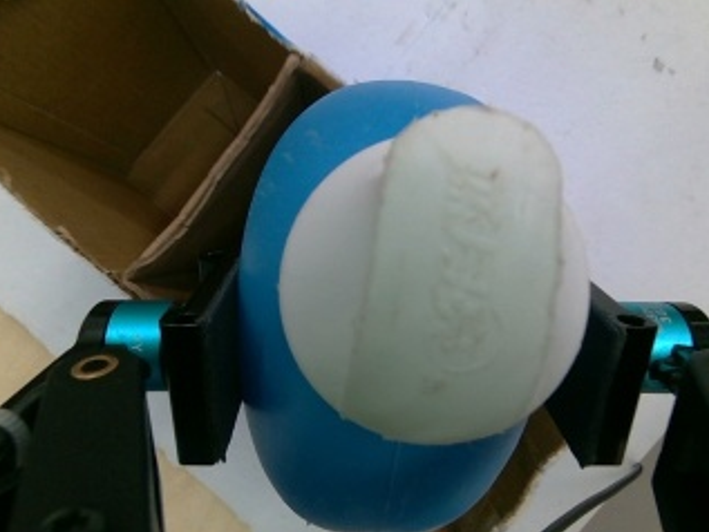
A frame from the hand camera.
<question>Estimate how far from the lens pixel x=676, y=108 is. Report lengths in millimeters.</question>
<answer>323mm, roughly.</answer>
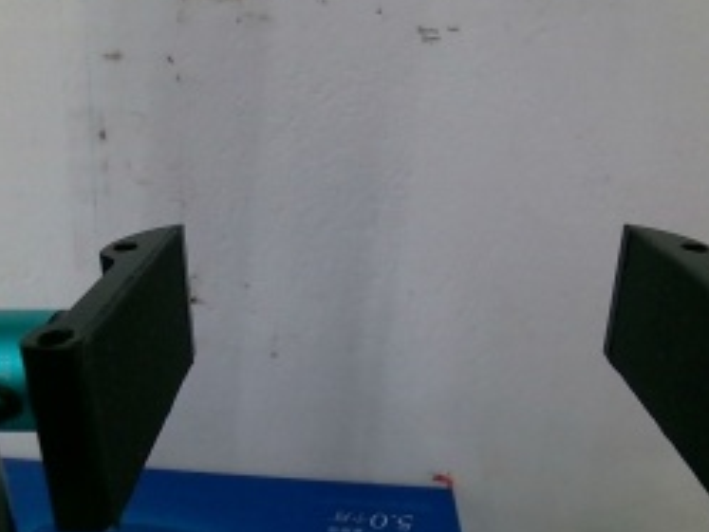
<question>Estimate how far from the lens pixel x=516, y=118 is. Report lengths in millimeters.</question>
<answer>243mm, roughly.</answer>
